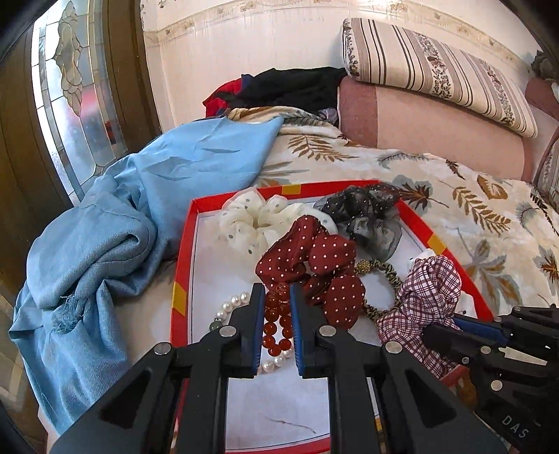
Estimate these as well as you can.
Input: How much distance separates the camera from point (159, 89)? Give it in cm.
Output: 77.2 centimeters.
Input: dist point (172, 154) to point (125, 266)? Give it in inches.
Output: 14.9 inches.
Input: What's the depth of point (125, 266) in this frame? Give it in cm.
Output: 16.3 centimeters.
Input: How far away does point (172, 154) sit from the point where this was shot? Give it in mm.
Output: 447 millimeters.
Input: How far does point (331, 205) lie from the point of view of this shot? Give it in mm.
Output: 210 millimeters.
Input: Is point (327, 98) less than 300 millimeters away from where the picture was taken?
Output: No.
